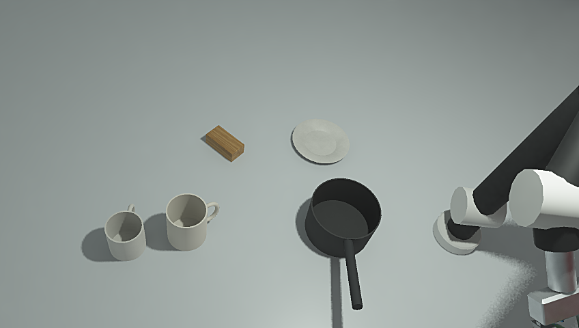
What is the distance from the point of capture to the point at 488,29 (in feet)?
6.167

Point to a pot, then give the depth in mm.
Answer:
[345,219], 1245 mm

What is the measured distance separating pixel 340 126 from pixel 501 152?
0.499m

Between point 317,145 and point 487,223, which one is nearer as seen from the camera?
point 487,223

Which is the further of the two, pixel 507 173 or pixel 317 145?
pixel 317 145

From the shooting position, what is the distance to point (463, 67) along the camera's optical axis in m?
1.710

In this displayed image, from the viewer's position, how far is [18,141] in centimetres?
123.9

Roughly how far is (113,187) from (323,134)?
588 mm

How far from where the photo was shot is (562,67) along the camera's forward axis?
1.806 m

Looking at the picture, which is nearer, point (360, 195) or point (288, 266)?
point (288, 266)

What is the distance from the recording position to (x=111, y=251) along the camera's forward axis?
108.0 centimetres

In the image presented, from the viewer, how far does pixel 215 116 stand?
1.393 meters

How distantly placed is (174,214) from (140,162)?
8.00 inches

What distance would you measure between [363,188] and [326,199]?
11.0 centimetres

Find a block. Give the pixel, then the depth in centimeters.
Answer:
[224, 143], 129.5 centimeters

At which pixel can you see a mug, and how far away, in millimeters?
(125,231), 1130 millimeters

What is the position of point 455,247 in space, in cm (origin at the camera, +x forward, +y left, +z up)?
(121.5, -41.1, -20.7)

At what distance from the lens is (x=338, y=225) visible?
123.0 cm

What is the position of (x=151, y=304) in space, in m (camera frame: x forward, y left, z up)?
(1.042, 0.293, -0.297)

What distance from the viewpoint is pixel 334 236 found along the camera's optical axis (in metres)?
1.108
